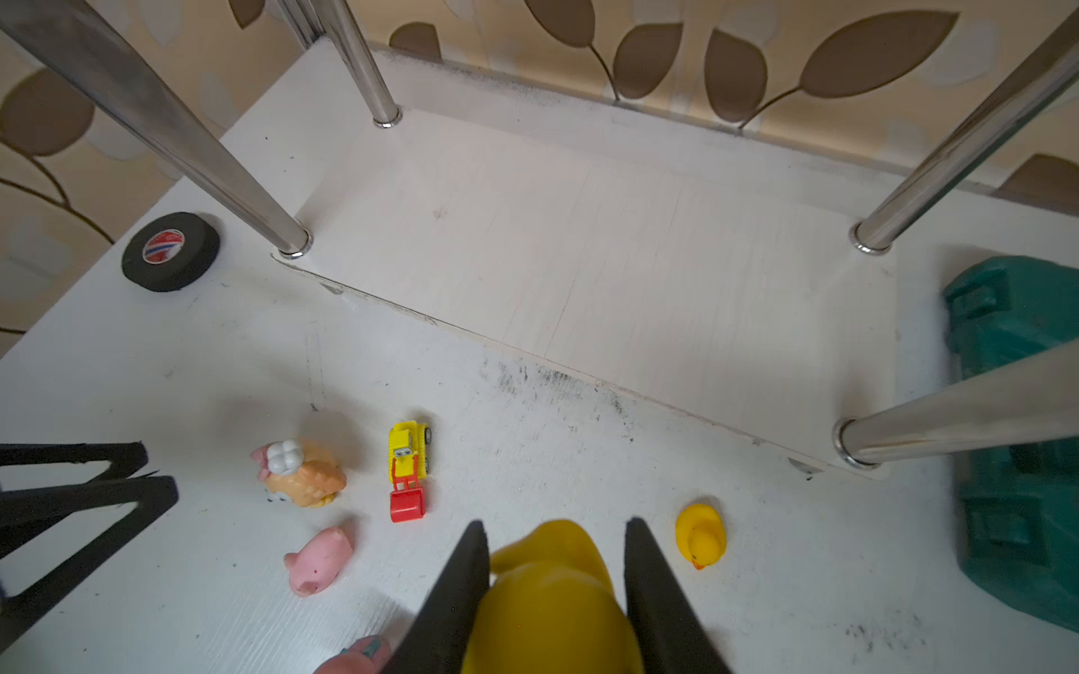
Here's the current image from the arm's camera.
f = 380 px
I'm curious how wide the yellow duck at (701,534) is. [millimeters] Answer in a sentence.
To grasp the yellow duck at (701,534), the gripper must open about 35 mm.

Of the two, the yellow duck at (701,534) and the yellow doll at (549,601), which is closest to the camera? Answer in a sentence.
Between the yellow duck at (701,534) and the yellow doll at (549,601), the one more in the foreground is the yellow doll.

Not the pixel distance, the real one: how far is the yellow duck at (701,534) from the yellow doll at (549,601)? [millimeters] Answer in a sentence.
Going straight from the yellow duck at (701,534) to the yellow doll at (549,601) covers 231 mm.

